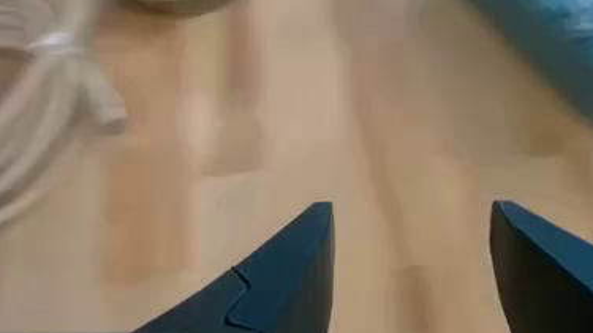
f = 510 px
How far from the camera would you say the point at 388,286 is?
10 inches.
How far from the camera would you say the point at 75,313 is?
10 inches.
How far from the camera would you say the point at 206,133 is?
11 inches.
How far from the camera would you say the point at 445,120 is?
11 inches.
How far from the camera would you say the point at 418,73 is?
12 inches.
